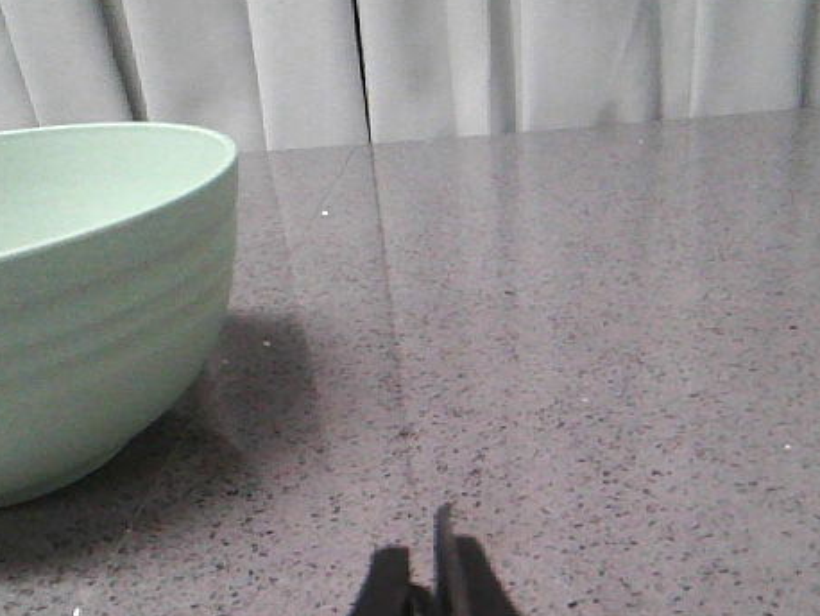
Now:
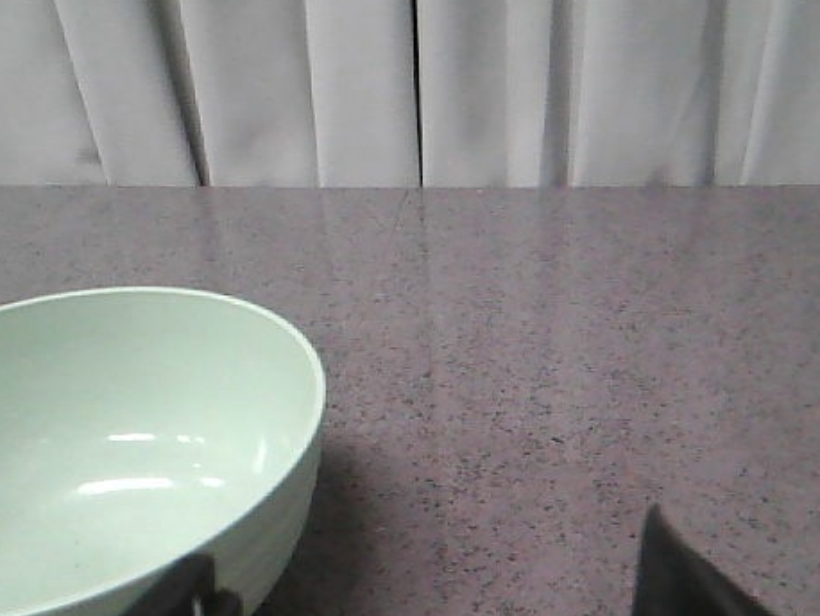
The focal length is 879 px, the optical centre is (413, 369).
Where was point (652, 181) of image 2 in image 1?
[601, 120]
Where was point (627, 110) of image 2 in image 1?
[570, 47]
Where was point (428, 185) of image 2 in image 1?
[377, 139]
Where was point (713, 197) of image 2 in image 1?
[663, 127]
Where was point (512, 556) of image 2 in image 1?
[462, 374]
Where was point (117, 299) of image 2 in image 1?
[26, 138]
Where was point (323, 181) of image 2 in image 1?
[270, 143]
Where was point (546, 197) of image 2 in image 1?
[496, 140]
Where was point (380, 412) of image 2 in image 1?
[323, 289]
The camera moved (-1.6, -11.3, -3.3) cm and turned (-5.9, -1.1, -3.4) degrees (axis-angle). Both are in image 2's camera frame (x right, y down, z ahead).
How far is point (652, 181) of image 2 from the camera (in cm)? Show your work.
In image 1: (601, 120)
Lens distortion: small
Corrected for the turn = (601, 120) rotated by (5.9, 1.1, 3.4) degrees = (643, 30)
Shift in y = 30 - 181 = -151 px
Pixels from centre = 30 - 369 = -339 px
Depth = (focal length * move down - pixels from centre * move ahead) / shift = (879 * (-11.3) - (-339) * (-3.3)) / (-151) = (-9932.7 - 1118.7) / (-151) = -11051.4 / (-151) = 73.2 cm
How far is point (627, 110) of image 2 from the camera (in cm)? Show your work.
In image 1: (570, 47)
Lens distortion: small
Corrected for the turn = (570, 47) rotated by (5.9, 1.1, 3.4) degrees = (617, -50)
Shift in y = -50 - 110 = -160 px
Pixels from centre = -50 - 369 = -419 px
Depth = (focal length * move down - pixels from centre * move ahead) / shift = (879 * (-11.3) - (-419) * (-3.3)) / (-160) = (-9932.7 - 1382.7) / (-160) = -11315.4 / (-160) = 70.7 cm
